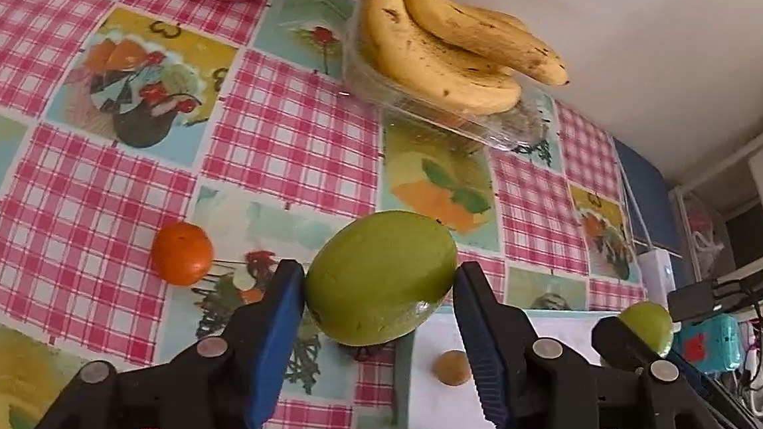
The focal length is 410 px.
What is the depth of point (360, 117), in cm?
33.2
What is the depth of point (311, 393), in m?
0.214
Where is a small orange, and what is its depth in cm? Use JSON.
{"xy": [180, 256], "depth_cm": 19.4}
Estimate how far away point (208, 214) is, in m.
0.236
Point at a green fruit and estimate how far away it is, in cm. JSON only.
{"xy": [380, 277], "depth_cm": 10.9}
